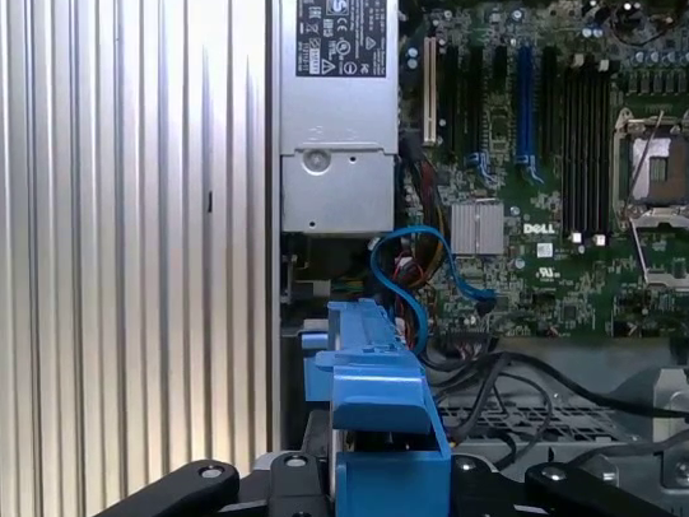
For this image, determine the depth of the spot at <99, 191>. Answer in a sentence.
The picture puts the spot at <99, 191> at a depth of 42.7 cm.
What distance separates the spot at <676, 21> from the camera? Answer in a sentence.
The camera is separated from the spot at <676, 21> by 43.4 cm.
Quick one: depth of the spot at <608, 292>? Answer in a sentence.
The spot at <608, 292> lies at roughly 43.9 cm from the camera.
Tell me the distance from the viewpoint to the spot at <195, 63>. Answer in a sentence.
Seen from the camera, the spot at <195, 63> lies at a depth of 43.6 cm.
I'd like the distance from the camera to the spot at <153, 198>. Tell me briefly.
The spot at <153, 198> is at a depth of 43.0 cm.
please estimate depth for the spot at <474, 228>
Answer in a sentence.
The spot at <474, 228> appears at a camera distance of 42.6 cm.
